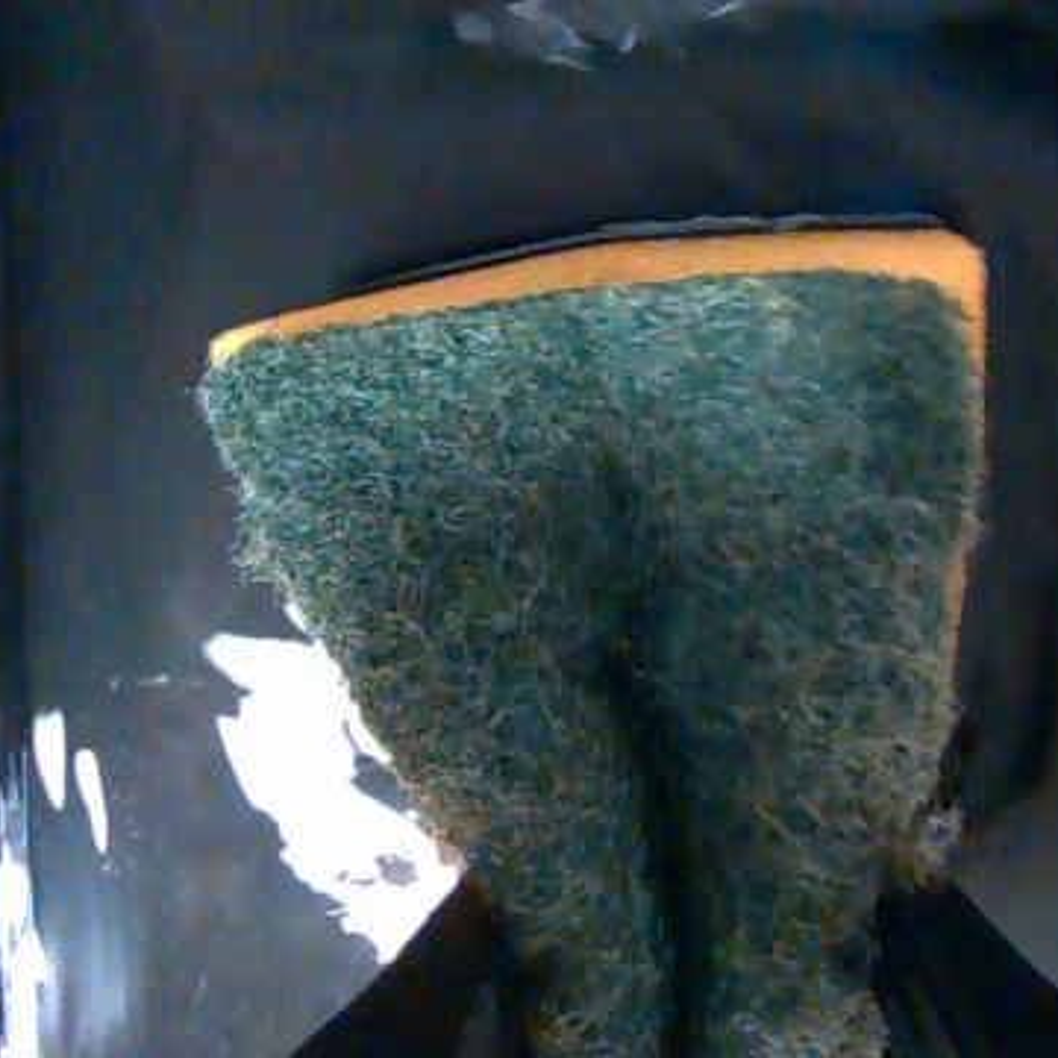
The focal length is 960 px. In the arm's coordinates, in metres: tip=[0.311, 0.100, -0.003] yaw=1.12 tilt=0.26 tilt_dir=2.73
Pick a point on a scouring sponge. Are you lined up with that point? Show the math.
Scouring sponge: pixel (624, 530)
Going straight down, the gripper lands at: (668, 875)
Gap right in the picture ≈ -0.003 m
Gap up in the picture ≈ 0.036 m
Picture right, in the arm's axes = (cos(yaw), sin(yaw)) = (cos(1.12), sin(1.12)) = (0.436, 0.900)
Picture up, in the arm's axes = (-sin(yaw), cos(yaw)) = (-0.900, 0.436)
Move = gap right * picture right + gap up * picture up = -0.003 * (0.436, 0.900) + 0.036 * (-0.900, 0.436) = (-0.034, 0.013) m
Goal = tip + move = (0.311, 0.100) + (-0.034, 0.013) = (0.277, 0.113) m
Length of the move = sqrt((-0.034)^2 + 0.013^2) = 0.036 m
Lined up (within 0.02 m)? 0.036 >= 0.02, so no
